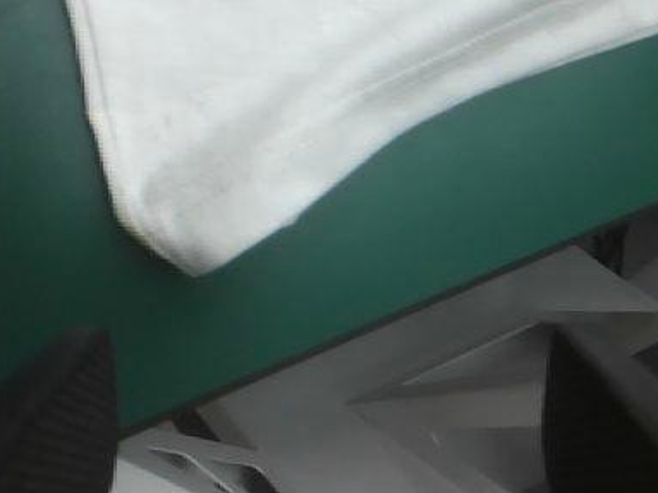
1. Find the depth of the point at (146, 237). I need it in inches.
Roughly 8.1 inches
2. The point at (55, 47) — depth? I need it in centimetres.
Roughly 20.1 centimetres
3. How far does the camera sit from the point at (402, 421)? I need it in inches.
Roughly 17.5 inches
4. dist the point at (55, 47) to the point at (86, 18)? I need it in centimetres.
Roughly 1.0 centimetres
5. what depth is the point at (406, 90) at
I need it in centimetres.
Roughly 23.2 centimetres
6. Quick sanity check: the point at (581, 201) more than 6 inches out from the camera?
Yes
